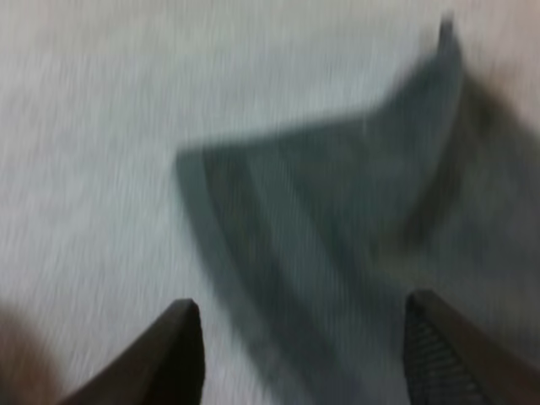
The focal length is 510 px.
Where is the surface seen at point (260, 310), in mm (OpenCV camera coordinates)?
(-10, 48, 252)

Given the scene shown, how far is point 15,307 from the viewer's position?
0.760 feet

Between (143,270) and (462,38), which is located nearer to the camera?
(143,270)

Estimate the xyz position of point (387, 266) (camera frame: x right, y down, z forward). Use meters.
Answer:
(0.057, 0.029, 0.278)

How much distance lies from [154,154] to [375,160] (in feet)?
0.419

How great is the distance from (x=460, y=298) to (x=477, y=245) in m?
0.035

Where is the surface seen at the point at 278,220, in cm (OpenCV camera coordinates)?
(-0.1, 0.5, 27.6)

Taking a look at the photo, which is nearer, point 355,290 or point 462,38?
point 355,290

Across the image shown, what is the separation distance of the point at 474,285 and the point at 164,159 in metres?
0.182

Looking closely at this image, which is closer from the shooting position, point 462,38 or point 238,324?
point 238,324

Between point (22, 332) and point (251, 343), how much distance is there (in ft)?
0.334

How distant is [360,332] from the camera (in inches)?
10.15

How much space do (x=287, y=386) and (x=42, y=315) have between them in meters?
0.115

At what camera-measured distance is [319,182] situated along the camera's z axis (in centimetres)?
29.2

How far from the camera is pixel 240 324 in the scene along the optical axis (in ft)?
0.814

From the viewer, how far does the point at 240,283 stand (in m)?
0.256

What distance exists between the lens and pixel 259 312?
252mm

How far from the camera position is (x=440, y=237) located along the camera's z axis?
0.292 meters

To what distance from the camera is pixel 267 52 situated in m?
0.325

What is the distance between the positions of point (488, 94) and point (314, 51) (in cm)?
12.1

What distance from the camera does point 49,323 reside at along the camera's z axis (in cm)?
23.2
